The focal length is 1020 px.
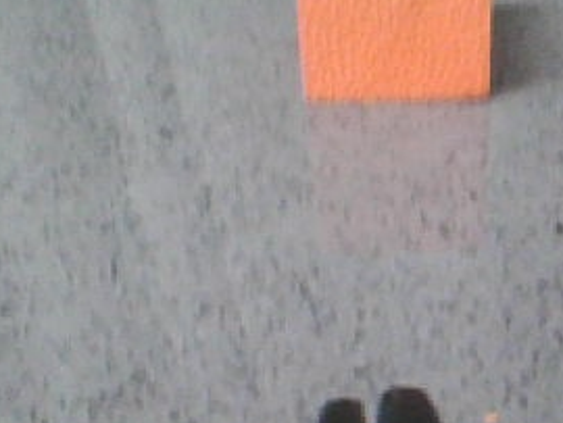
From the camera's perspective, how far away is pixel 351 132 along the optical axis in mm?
312

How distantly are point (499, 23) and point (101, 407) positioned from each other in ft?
0.73

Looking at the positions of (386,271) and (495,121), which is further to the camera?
(495,121)

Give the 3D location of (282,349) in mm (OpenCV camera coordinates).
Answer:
(0, 31, 230)

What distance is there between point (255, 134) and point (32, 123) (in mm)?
72

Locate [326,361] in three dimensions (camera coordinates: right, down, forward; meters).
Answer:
(0.010, 0.033, 0.224)

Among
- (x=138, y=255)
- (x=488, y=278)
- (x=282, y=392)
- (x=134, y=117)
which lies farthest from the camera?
(x=134, y=117)

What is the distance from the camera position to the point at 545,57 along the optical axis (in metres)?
0.35

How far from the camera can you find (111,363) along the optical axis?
0.23m

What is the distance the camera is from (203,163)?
0.30 m

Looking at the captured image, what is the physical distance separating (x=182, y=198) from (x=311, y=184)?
36 mm

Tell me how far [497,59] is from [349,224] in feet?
0.36

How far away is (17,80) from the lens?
1.182 ft

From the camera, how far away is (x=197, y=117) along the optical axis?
328 millimetres

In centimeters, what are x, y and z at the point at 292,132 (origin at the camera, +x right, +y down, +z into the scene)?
(0.4, -2.4, 31.5)

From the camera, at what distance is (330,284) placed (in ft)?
0.81

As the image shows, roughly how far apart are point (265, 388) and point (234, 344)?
1.6 cm

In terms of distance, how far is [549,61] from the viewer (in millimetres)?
344

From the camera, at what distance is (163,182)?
0.30 meters

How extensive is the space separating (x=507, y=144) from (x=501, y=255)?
5.7cm

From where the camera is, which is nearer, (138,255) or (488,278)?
(488,278)

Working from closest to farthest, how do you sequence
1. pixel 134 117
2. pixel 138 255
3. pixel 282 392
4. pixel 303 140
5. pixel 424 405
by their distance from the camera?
pixel 424 405 < pixel 282 392 < pixel 138 255 < pixel 303 140 < pixel 134 117

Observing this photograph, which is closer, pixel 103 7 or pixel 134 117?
pixel 134 117
